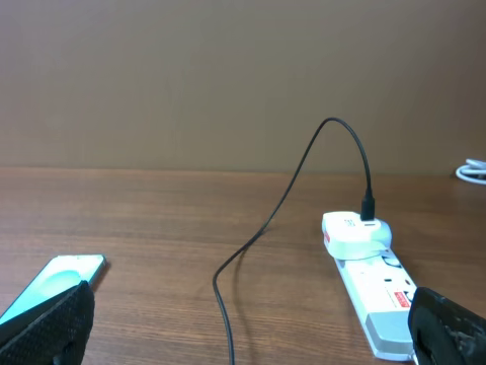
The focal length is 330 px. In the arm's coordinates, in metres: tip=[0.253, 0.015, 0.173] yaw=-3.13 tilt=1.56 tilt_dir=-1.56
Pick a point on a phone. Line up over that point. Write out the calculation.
Phone: at (67, 270)
Spot straight below the gripper: below the image
Gap right in the image ~ -0.217 m
Gap up in the image ~ 0.227 m
Image right, in the arm's axes = (cos(yaw), sin(yaw)) = (cos(-3.13), sin(-3.13)) = (-1.000, -0.012)
Image up, in the arm's axes = (-sin(yaw), cos(yaw)) = (0.012, -1.000)
Move = gap right * image right + gap up * image up = -0.217 * (-1.000, -0.012) + 0.227 * (0.012, -1.000) = (0.220, -0.224) m
New position = tip + move = (0.253, 0.015) + (0.220, -0.224) = (0.473, -0.209) m
Length of the move = sqrt(0.220**2 + (-0.224)**2) = 0.314 m
Lined up already (within 0.02 m)? 0.314 >= 0.02, so no
